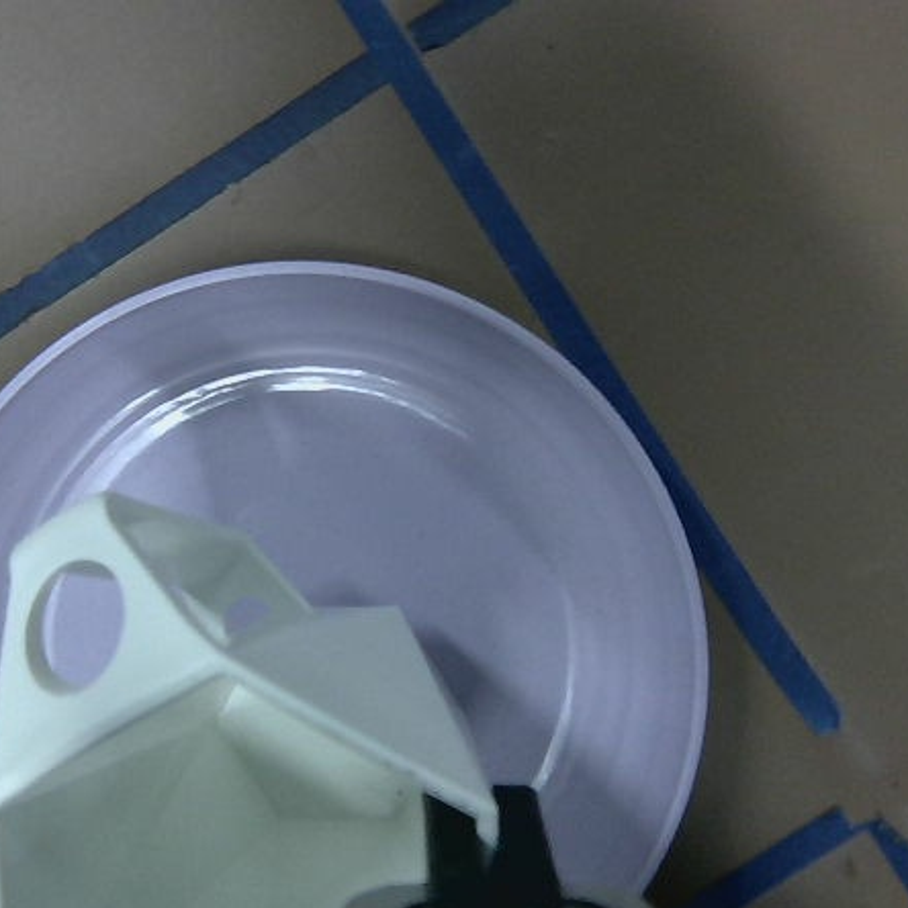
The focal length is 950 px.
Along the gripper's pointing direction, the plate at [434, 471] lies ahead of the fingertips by 9.6 cm.
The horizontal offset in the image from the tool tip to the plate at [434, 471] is 0.8 cm left.
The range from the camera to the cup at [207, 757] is 20.1 cm.
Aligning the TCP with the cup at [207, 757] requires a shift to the left.
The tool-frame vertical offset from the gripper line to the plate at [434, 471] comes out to 5.4 cm up.
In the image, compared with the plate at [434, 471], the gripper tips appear lower.
